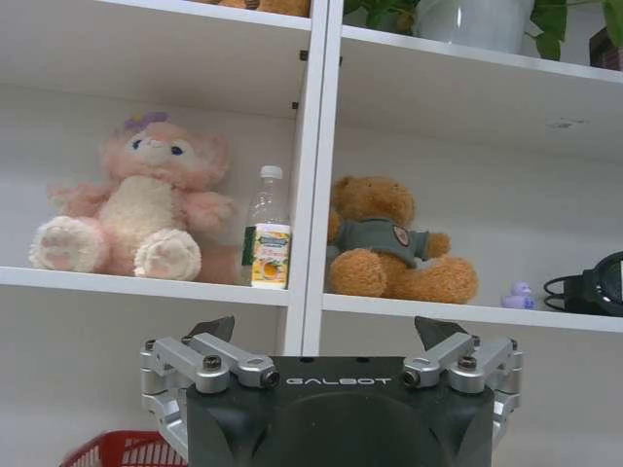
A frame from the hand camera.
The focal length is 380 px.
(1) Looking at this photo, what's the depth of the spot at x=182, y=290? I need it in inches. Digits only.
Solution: 16.1
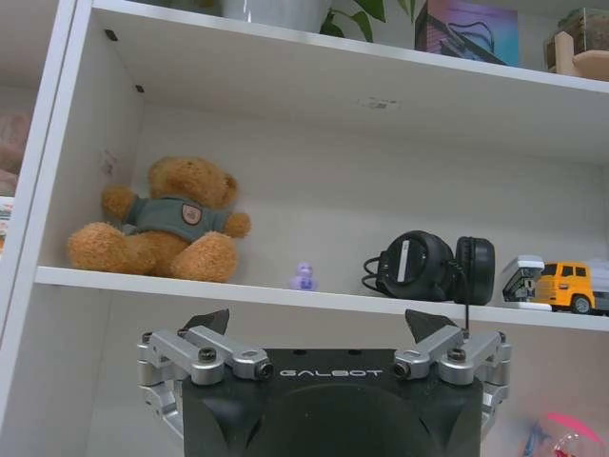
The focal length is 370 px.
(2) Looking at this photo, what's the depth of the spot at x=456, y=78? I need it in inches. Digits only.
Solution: 21.3
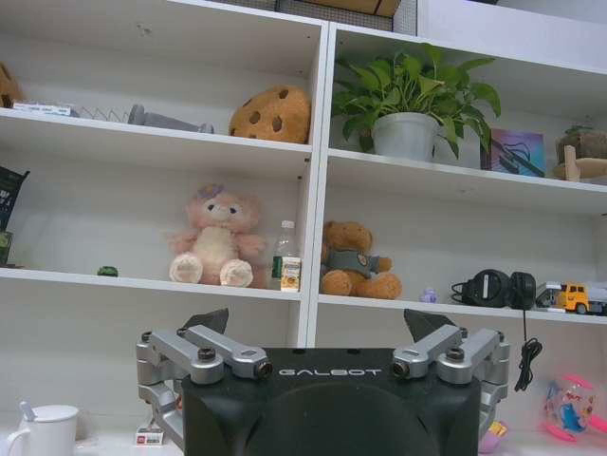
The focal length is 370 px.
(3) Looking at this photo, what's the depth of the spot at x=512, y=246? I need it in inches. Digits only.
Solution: 46.4
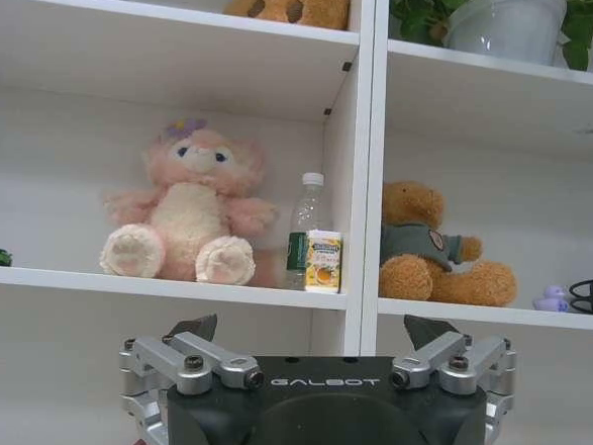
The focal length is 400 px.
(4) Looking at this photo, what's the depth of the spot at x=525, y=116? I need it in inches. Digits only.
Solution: 26.5
